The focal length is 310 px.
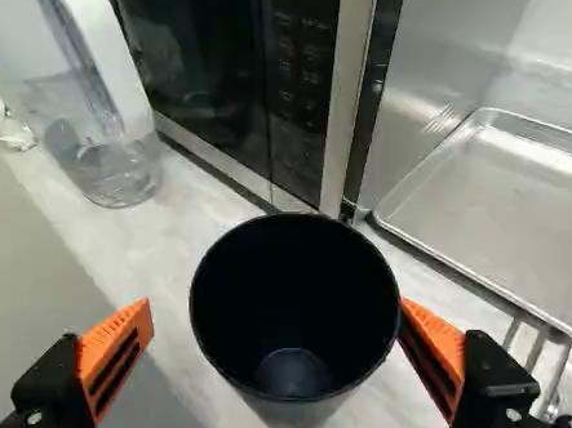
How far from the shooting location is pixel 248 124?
309 millimetres

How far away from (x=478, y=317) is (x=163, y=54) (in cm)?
42.8

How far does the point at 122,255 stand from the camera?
0.356 metres

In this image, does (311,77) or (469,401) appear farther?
(311,77)

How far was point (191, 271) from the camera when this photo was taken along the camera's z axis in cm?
34.0

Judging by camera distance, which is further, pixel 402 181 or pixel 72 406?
pixel 402 181

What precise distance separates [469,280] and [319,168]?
20.0cm

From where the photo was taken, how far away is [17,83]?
264 millimetres

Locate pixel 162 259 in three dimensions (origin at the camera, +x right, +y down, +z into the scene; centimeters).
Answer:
(-14.6, 5.5, 35.2)

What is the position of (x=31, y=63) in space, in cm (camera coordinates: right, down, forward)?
(-21.3, -12.6, 25.3)

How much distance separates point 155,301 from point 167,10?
0.289m

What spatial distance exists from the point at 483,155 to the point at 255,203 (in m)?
0.337

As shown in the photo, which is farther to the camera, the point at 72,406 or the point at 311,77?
the point at 311,77

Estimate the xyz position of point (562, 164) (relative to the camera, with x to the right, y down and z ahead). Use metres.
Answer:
(0.382, -0.067, 0.444)

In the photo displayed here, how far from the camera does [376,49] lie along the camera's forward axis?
19.2 cm

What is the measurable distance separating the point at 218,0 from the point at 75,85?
150 millimetres

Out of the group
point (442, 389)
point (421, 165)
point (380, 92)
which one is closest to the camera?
point (442, 389)

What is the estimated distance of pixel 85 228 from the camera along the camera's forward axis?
0.384 metres

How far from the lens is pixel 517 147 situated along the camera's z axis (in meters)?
0.473

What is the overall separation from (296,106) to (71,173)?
0.288m

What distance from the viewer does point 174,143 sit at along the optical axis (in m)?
0.502

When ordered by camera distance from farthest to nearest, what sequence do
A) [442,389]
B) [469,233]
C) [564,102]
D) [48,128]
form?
[564,102]
[469,233]
[48,128]
[442,389]

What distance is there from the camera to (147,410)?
245 mm
